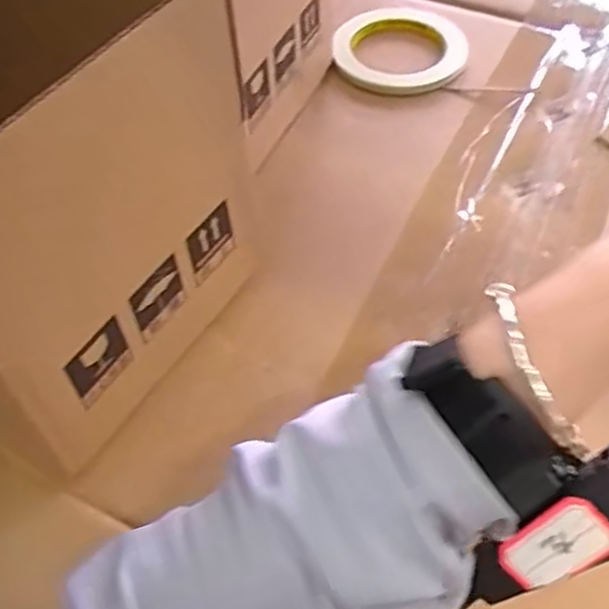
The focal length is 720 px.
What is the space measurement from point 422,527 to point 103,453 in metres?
0.20

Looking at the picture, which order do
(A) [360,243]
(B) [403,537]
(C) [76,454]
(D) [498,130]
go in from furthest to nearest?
1. (D) [498,130]
2. (A) [360,243]
3. (C) [76,454]
4. (B) [403,537]

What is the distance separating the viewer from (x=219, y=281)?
407 millimetres

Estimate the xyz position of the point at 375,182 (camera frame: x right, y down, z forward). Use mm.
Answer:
(50, -86, 499)

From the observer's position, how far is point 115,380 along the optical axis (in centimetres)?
36.4

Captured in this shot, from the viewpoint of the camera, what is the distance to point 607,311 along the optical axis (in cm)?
22.1

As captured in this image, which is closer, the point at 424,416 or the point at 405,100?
the point at 424,416

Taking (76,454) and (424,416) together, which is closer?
(424,416)

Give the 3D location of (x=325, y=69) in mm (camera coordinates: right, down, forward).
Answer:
(17, -188, 561)

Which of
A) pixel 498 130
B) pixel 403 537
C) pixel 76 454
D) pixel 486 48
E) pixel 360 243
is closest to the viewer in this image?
pixel 403 537

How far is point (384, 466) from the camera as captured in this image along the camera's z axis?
232 mm

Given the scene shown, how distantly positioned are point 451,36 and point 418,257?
0.803 feet

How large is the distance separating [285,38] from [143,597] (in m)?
0.36

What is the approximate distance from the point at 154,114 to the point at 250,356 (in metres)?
0.17

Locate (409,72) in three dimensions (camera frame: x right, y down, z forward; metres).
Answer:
(0.085, -0.188, 0.569)

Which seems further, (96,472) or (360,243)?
(360,243)

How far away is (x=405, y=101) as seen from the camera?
1.830 ft

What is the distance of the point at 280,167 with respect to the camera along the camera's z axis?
492 mm

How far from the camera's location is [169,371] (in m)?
0.40

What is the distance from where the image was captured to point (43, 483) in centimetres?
37.5

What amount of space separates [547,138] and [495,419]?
13.91 inches

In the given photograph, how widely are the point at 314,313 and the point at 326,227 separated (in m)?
0.06

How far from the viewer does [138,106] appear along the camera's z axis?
11.14 inches
